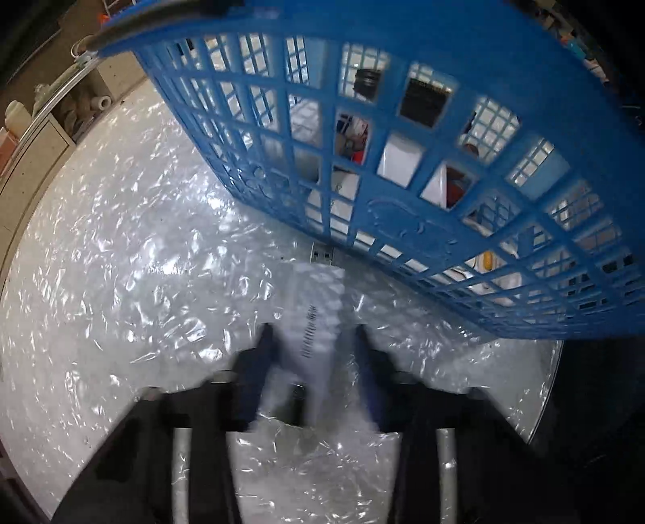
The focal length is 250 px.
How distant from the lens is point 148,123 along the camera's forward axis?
18.5cm

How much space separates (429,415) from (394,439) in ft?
0.251

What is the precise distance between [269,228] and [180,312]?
0.246 ft

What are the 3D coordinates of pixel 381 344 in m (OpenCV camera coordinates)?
(0.035, 0.042, 0.128)

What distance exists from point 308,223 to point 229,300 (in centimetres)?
6.2

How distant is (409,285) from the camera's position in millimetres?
136

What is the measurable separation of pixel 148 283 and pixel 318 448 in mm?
144

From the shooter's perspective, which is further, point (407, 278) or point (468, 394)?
point (407, 278)

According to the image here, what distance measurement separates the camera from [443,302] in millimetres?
131

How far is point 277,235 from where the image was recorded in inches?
5.75

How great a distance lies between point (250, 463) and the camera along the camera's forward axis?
10.4 cm

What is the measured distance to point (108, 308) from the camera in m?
0.128

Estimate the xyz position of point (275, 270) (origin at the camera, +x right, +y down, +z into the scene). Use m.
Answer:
(-0.024, 0.002, 0.139)

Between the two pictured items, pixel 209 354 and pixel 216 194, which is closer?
pixel 209 354

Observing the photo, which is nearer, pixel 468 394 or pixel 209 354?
pixel 468 394

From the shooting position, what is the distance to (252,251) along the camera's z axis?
0.142m

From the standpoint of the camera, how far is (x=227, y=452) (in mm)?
45
